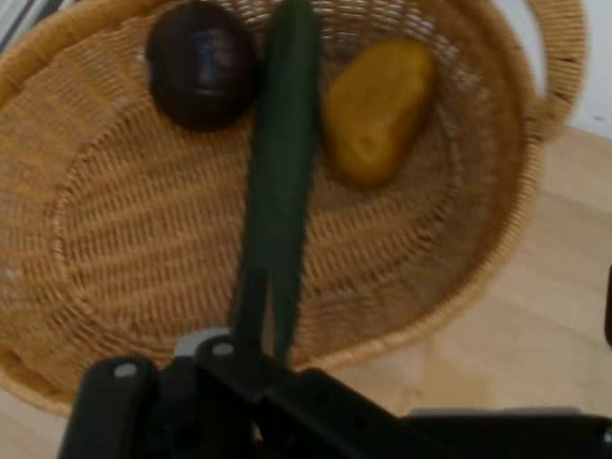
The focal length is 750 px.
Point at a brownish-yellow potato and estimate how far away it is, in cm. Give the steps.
Pixel: (375, 109)
Opposite edges: (341, 177), (407, 40)
Apparent size = √((407 - 341)² + (177 - 40)²) = 152 px
Actual size ≈ 9.1 cm
Distance from the camera = focal length × actual size / apparent size = 750 × 9.1 / 152 = 44.9 cm
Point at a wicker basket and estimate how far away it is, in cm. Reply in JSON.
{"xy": [87, 216], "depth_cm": 51.1}
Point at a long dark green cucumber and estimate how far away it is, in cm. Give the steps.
Pixel: (287, 112)
Opposite edges: (249, 172), (311, 179)
Apparent size = √((311 - 249)² + (179 - 172)²) = 62 px
Actual size ≈ 3.6 cm
Distance from the camera = focal length × actual size / apparent size = 750 × 3.6 / 62 = 43.5 cm
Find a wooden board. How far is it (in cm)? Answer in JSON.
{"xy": [527, 347], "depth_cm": 43.4}
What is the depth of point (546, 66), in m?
0.371
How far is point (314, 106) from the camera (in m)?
0.459
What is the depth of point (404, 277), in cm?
45.2
